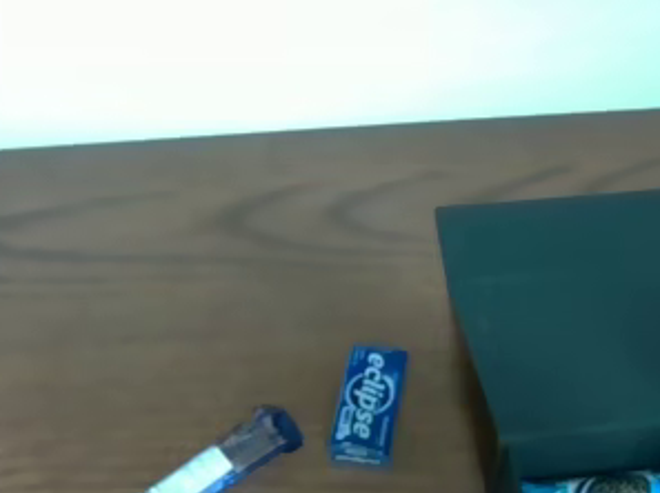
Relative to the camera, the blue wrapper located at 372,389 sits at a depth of 46 cm.
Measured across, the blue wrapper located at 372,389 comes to 4 cm.
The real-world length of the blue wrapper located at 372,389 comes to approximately 8 cm.
